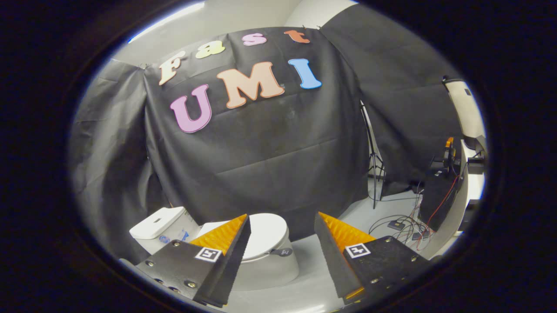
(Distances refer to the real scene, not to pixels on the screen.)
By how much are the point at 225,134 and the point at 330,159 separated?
676 mm

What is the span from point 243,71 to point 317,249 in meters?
1.413

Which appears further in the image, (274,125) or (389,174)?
(389,174)

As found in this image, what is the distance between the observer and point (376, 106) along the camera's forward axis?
83.0 cm

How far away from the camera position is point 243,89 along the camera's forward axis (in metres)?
0.761

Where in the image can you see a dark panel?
[437, 196]

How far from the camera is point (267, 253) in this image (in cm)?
38.5

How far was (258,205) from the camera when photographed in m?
0.869

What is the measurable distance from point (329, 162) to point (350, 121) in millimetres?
368

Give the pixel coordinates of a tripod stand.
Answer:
[375, 174]

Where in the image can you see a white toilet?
(270, 265)

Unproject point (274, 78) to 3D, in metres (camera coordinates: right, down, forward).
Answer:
(-0.044, -0.625, 0.778)

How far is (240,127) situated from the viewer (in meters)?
0.805

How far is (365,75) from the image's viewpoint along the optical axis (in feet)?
2.551

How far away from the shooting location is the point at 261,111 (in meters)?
0.805

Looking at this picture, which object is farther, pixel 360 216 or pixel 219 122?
pixel 360 216

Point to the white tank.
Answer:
(157, 222)

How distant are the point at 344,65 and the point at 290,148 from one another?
0.944 m

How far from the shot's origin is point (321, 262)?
0.585 m

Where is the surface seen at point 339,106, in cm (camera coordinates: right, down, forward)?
(38.5, -42.6, 83.3)
